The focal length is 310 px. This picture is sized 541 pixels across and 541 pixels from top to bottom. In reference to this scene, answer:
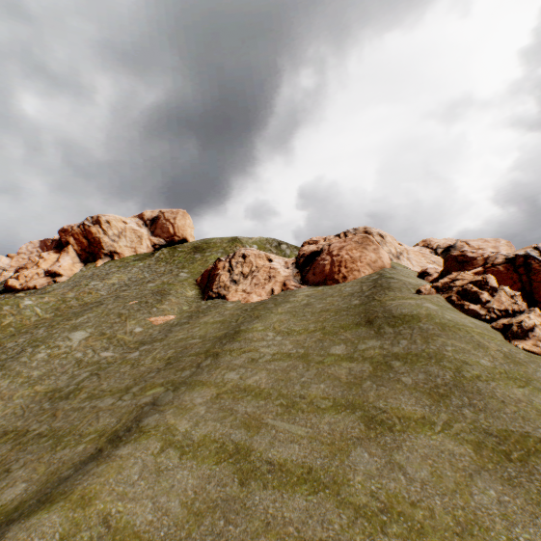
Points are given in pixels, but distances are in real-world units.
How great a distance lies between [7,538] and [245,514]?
556 cm

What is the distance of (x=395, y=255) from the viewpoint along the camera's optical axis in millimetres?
53435

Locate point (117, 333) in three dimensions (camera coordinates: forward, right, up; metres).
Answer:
(27.86, -13.61, -5.57)

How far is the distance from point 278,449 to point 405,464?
370 centimetres

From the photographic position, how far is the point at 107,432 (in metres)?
12.7

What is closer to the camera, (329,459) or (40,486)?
(329,459)

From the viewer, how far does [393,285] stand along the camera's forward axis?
23.0 metres

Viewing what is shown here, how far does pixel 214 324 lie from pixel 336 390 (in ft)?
48.0

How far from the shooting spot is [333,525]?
729cm

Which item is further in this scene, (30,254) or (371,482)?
(30,254)

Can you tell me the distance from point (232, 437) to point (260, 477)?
2033mm

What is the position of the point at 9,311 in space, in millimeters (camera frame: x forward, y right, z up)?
(34811, -28874, -4583)

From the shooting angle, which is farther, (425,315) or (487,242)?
(487,242)

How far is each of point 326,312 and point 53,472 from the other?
1577 centimetres

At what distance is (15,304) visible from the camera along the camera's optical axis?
119ft

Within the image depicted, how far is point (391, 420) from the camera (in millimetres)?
10380

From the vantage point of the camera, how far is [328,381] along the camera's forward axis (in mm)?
13047

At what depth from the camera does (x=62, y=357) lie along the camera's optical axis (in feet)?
78.8

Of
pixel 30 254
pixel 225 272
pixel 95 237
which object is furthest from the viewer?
pixel 30 254

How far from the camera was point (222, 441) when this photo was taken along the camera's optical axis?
1049 centimetres

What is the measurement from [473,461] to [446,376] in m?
3.61

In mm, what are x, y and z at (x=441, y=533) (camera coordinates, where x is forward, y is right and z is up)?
(6979, 3795, -5845)

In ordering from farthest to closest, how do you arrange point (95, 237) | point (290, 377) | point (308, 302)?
point (95, 237), point (308, 302), point (290, 377)
